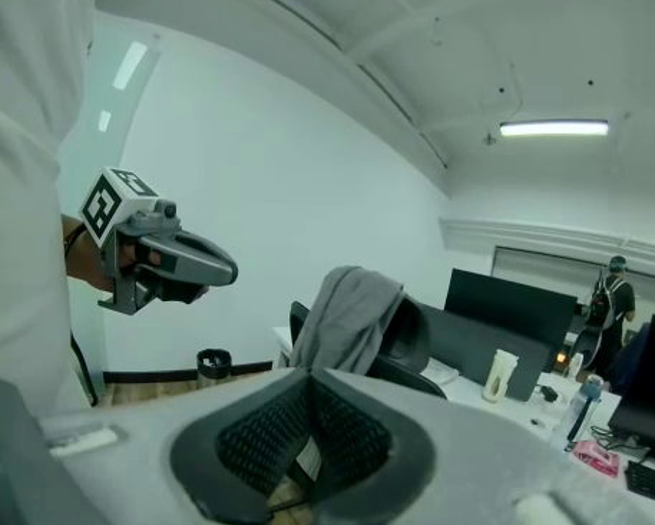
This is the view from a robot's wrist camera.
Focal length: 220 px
When you look at this photo, can you tell me which of the two, the spot at (409, 342) or the point at (135, 283), is positioned farther away from the camera that took it? Format: JSON
Answer: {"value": "spot at (409, 342)"}
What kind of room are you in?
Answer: An office
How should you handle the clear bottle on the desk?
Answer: Grip it gently around its sides and keep it upright
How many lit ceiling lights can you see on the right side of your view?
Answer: One
